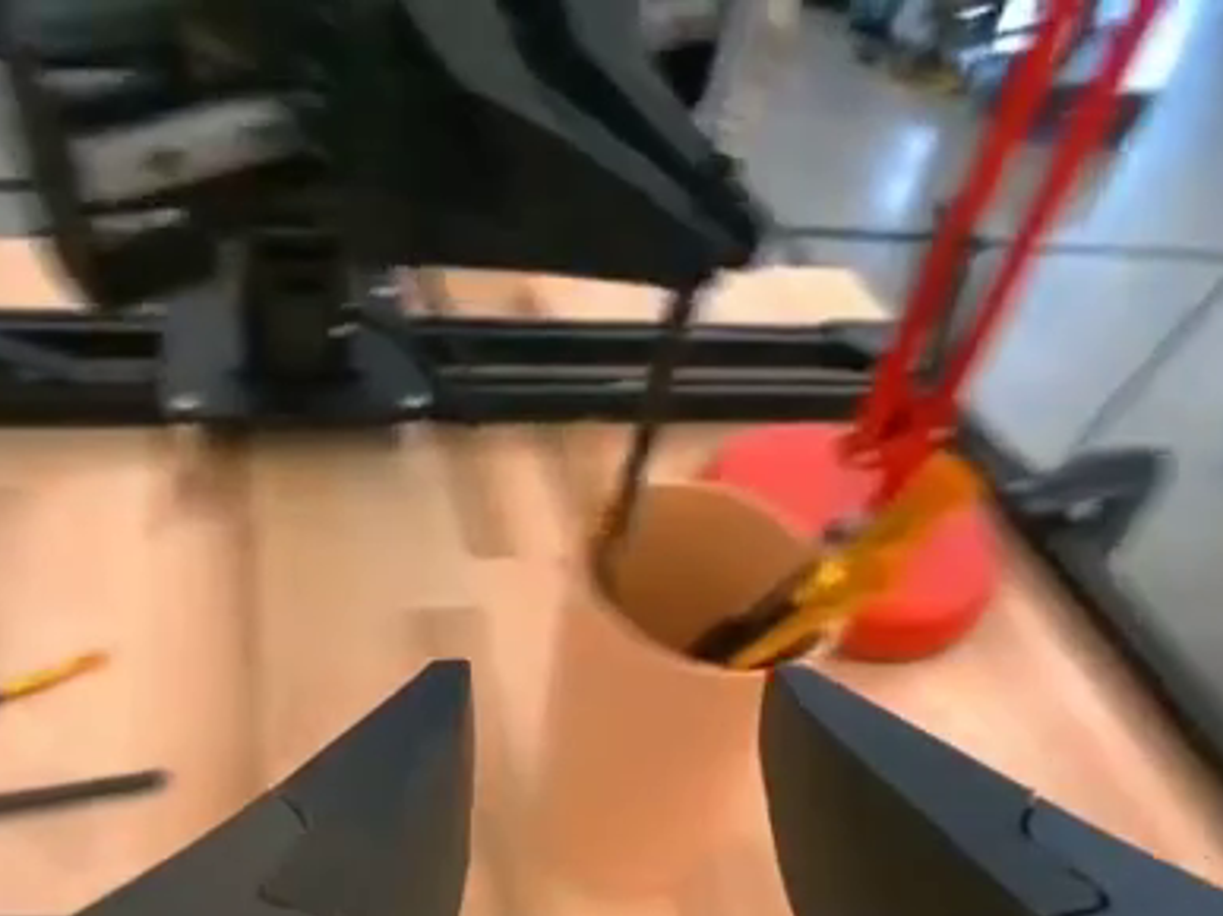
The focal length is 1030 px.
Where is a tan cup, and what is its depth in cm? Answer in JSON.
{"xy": [649, 769], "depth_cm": 29.6}
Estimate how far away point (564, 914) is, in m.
0.343
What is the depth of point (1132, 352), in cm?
265.0
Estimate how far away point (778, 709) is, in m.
0.101
